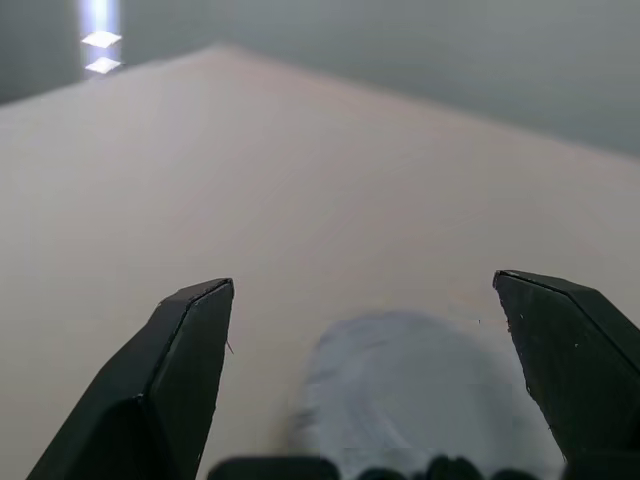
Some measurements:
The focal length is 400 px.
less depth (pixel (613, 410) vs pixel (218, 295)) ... Pixel (613, 410)
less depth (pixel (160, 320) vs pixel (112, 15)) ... Pixel (160, 320)
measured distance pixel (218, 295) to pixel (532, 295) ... 71 mm
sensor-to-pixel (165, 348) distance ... 66 mm
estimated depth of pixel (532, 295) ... 88 mm
